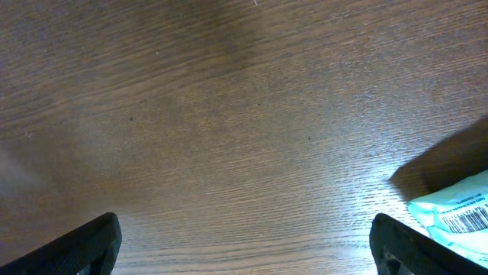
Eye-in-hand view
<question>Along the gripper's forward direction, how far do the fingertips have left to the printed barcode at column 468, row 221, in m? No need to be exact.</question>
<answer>0.05 m</answer>
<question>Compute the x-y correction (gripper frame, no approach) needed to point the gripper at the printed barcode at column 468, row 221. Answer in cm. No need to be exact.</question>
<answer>Right: 14 cm; down: 4 cm</answer>
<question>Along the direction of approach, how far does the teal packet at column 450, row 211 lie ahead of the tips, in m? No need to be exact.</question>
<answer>0.05 m</answer>
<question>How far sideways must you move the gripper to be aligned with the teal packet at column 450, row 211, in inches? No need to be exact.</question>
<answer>Right: 5 in</answer>
